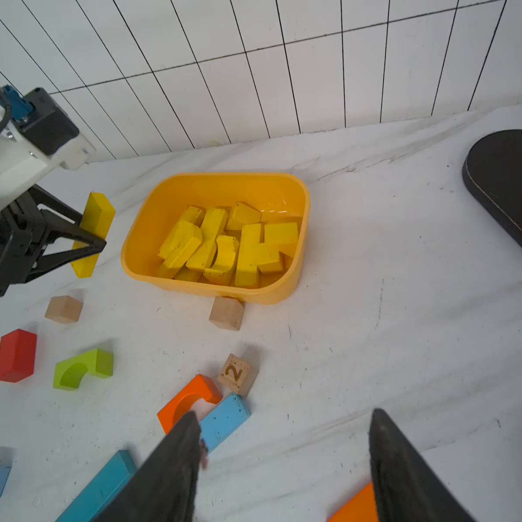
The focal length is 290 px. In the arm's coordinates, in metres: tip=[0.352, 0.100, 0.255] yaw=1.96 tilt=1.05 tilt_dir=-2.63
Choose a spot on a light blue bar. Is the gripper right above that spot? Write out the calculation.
Light blue bar: at (224, 419)
Spot straight below the gripper: (331, 451)
Error right in the picture: about -0.111 m
Error up in the picture: about 0.026 m
Picture right, in the arm's axes = (cos(yaw), sin(yaw)) = (cos(1.96), sin(1.96)) = (-0.379, 0.925)
Picture up, in the arm's axes = (-sin(yaw), cos(yaw)) = (-0.925, -0.379)
Move = error right * picture right + error up * picture up = -0.111 * (-0.379, 0.925) + 0.026 * (-0.925, -0.379) = (0.018, -0.113) m
New position = tip + move = (0.352, 0.100) + (0.018, -0.113) = (0.370, -0.013) m
Length of the move = sqrt(0.018^2 + (-0.113)^2) = 0.114 m
Lined up (within 0.02 m)? 0.114 >= 0.02, so no
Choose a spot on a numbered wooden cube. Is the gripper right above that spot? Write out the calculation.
Numbered wooden cube: at (235, 372)
Spot straight below the gripper: (331, 451)
Error right in the picture: about -0.096 m
Error up in the picture: about 0.069 m
Picture right, in the arm's axes = (cos(yaw), sin(yaw)) = (cos(1.96), sin(1.96)) = (-0.379, 0.925)
Picture up, in the arm's axes = (-sin(yaw), cos(yaw)) = (-0.925, -0.379)
Move = error right * picture right + error up * picture up = -0.096 * (-0.379, 0.925) + 0.069 * (-0.925, -0.379) = (-0.027, -0.115) m
New position = tip + move = (0.352, 0.100) + (-0.027, -0.115) = (0.325, -0.015) m
Length of the move = sqrt((-0.027)^2 + (-0.115)^2) = 0.118 m
Lined up (within 0.02 m)? 0.118 >= 0.02, so no
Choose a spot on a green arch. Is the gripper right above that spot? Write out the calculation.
Green arch: at (81, 368)
Spot straight below the gripper: (331, 451)
Error right in the picture: about -0.315 m
Error up in the picture: about 0.085 m
Picture right, in the arm's axes = (cos(yaw), sin(yaw)) = (cos(1.96), sin(1.96)) = (-0.379, 0.925)
Picture up, in the arm's axes = (-sin(yaw), cos(yaw)) = (-0.925, -0.379)
Move = error right * picture right + error up * picture up = -0.315 * (-0.379, 0.925) + 0.085 * (-0.925, -0.379) = (0.041, -0.324) m
New position = tip + move = (0.352, 0.100) + (0.041, -0.324) = (0.393, -0.224) m
Length of the move = sqrt(0.041^2 + (-0.324)^2) = 0.327 m
Lined up (within 0.02 m)? 0.327 >= 0.02, so no
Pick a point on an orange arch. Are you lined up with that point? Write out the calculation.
Orange arch: at (188, 400)
Spot straight below the gripper: (331, 451)
Error right in the picture: about -0.154 m
Error up in the picture: about 0.045 m
Picture right, in the arm's axes = (cos(yaw), sin(yaw)) = (cos(1.96), sin(1.96)) = (-0.379, 0.925)
Picture up, in the arm's axes = (-sin(yaw), cos(yaw)) = (-0.925, -0.379)
Move = error right * picture right + error up * picture up = -0.154 * (-0.379, 0.925) + 0.045 * (-0.925, -0.379) = (0.017, -0.160) m
New position = tip + move = (0.352, 0.100) + (0.017, -0.160) = (0.369, -0.060) m
Length of the move = sqrt(0.017^2 + (-0.160)^2) = 0.161 m
Lined up (within 0.02 m)? 0.161 >= 0.02, so no
